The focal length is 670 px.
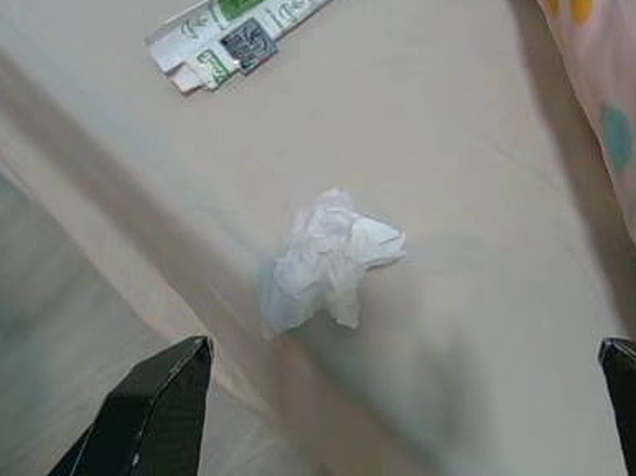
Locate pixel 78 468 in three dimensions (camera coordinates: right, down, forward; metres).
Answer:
(-0.027, 0.026, 0.076)

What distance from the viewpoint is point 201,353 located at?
10.6cm

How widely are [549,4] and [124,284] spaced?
1.189 ft

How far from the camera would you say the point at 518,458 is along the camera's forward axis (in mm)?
285

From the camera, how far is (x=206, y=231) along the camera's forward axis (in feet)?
1.156

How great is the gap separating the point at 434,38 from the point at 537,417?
21.1 centimetres

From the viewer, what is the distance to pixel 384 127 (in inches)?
14.13

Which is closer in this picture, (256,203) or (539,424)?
(539,424)

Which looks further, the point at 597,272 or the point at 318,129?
the point at 318,129

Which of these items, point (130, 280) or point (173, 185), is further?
point (130, 280)

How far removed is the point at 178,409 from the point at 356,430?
0.873ft

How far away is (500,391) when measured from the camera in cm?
30.0

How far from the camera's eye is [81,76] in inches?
15.56

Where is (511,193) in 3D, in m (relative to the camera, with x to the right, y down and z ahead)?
(0.097, -0.022, 0.337)

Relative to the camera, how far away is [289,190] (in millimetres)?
349

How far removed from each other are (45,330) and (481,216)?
0.666 meters

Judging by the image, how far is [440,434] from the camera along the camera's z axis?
0.298 m

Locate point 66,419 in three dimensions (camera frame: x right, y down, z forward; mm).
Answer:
(-294, 214, 798)

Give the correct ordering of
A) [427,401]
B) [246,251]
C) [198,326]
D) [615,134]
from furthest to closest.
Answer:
[198,326] → [246,251] → [427,401] → [615,134]

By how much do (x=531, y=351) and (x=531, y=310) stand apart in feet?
0.065

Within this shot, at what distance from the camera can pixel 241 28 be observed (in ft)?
1.257

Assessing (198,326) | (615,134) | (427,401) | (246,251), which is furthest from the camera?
(198,326)

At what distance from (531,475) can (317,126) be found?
0.203 m
